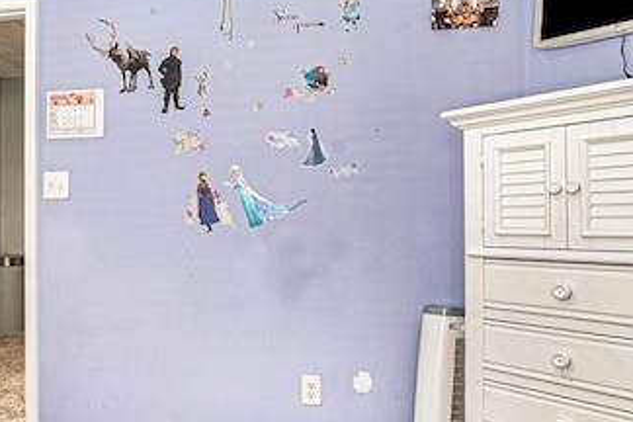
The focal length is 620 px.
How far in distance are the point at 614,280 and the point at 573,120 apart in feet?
1.49

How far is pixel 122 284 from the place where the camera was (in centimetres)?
257

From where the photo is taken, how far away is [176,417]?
2.56 m

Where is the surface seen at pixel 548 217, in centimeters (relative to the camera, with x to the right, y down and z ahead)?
(66, 2, 196)

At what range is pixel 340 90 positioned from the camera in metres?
2.53

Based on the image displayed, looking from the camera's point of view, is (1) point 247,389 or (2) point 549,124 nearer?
(2) point 549,124

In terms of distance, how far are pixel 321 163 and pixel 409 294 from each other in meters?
0.62

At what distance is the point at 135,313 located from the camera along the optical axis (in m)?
2.57

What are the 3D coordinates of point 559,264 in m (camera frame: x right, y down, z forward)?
(0.69, 0.16, 1.94)

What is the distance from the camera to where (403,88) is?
8.29 feet

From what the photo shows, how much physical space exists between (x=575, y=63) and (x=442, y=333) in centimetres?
107

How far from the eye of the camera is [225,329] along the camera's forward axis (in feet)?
8.38

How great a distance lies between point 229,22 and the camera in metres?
2.54

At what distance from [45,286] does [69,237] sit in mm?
245

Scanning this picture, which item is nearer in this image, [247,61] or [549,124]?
[549,124]

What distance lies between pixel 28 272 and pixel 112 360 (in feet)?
1.81

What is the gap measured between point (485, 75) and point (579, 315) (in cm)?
104

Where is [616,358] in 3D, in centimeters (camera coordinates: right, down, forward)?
(79, 40, 183)

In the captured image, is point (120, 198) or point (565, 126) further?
point (120, 198)

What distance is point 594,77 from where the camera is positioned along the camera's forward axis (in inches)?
92.8

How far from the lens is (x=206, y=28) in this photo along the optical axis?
255 cm
